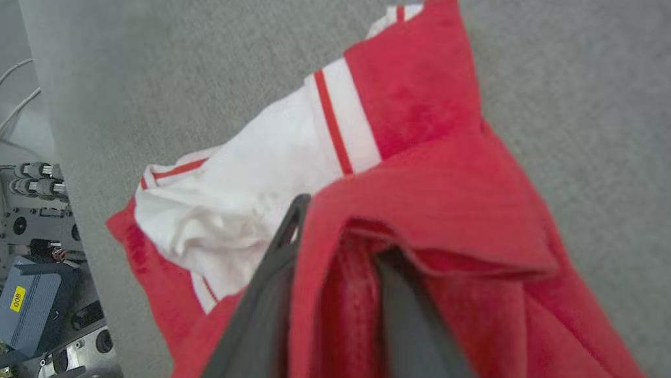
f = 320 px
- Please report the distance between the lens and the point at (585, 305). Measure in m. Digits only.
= 0.106
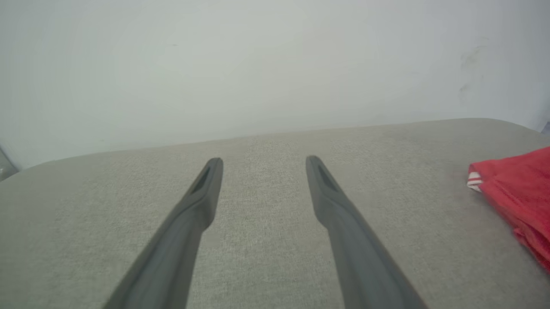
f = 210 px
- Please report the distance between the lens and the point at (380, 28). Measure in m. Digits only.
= 0.542
